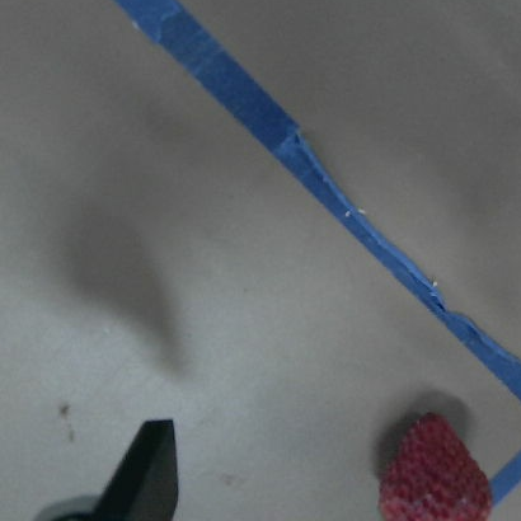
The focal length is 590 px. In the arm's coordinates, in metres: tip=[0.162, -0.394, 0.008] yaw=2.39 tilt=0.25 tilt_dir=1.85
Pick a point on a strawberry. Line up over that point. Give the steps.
Strawberry: pixel (433, 482)
Going straight down, the gripper lands at: (336, 399)
Error right in the picture ≈ 0.023 m
Error up in the picture ≈ -0.018 m
Picture right, in the arm's axes = (cos(yaw), sin(yaw)) = (cos(2.39), sin(2.39)) = (-0.731, 0.683)
Picture up, in the arm's axes = (-sin(yaw), cos(yaw)) = (-0.683, -0.731)
Move = error right × picture right + error up × picture up = 0.023 × (-0.731, 0.683) + (-0.018) × (-0.683, -0.731) = (-0.005, 0.029) m
Goal = tip + move = (0.162, -0.394) + (-0.005, 0.029) = (0.157, -0.365) m
Length of the move = √((-0.005)² + 0.029²) = 0.029 m
Already lined up (within 0.02 m)? 0.029 ≥ 0.02, so no
